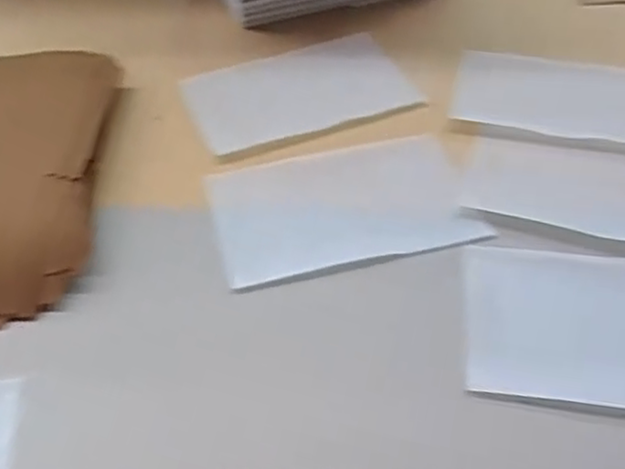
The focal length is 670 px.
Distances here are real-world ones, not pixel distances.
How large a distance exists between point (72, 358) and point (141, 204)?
0.121 metres

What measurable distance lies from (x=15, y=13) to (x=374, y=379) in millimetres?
510

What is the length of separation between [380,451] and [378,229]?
5.75 inches

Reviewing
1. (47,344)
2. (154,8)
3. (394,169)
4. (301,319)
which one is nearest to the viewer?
(47,344)

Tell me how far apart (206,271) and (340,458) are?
0.145 m

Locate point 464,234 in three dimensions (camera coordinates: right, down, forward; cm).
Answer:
(10.2, 0.0, 45.8)

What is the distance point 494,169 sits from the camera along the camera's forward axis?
0.492m

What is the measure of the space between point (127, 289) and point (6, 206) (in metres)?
0.095

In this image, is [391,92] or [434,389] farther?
[391,92]

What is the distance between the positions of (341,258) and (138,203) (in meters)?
0.146

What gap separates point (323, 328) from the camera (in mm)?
437

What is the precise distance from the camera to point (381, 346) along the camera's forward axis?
43.3 cm

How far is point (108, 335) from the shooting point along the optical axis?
408 millimetres

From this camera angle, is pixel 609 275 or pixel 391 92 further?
pixel 391 92

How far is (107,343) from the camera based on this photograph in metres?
0.403

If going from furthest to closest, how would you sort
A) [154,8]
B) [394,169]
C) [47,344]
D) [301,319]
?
1. [154,8]
2. [394,169]
3. [301,319]
4. [47,344]

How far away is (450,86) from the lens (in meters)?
0.565

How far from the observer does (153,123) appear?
1.706 feet

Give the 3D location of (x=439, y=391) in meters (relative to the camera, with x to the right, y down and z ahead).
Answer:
(0.079, 0.097, 0.421)

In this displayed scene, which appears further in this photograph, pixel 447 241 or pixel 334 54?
pixel 334 54

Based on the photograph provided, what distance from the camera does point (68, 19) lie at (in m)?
0.656

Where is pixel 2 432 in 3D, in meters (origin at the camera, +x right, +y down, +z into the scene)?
(-0.170, 0.109, 0.361)

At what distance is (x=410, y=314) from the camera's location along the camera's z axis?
43.5cm
